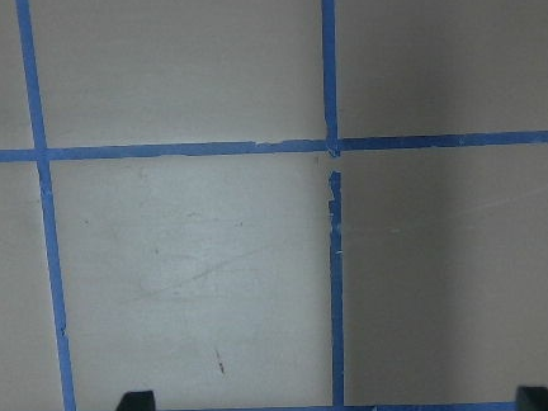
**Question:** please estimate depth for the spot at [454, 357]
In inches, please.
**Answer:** 20.2 in from the camera.

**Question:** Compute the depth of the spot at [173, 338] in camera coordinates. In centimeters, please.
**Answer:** Maybe 51.8 cm.

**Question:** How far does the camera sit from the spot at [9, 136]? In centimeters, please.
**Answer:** About 48.4 cm from the camera.

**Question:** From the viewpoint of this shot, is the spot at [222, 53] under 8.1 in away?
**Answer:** No

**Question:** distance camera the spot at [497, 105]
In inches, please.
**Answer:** It's about 18.3 in away.

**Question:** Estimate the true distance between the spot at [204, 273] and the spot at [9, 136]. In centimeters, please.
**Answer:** Approximately 19.5 cm.

